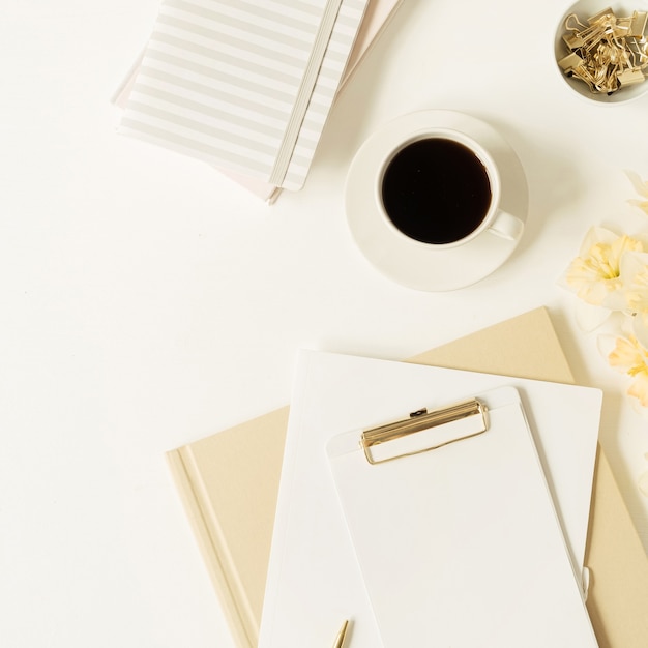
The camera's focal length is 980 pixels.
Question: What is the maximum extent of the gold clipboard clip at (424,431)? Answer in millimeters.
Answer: Approx. 105 mm

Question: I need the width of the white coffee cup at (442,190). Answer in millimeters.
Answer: Approx. 92 mm

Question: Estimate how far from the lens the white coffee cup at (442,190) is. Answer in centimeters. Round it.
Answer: Approx. 77 cm

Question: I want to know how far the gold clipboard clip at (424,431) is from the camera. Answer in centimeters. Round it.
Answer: Approx. 80 cm

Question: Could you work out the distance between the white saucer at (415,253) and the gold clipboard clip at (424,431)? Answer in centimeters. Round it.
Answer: Approx. 15 cm

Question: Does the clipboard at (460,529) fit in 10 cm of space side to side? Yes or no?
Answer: No

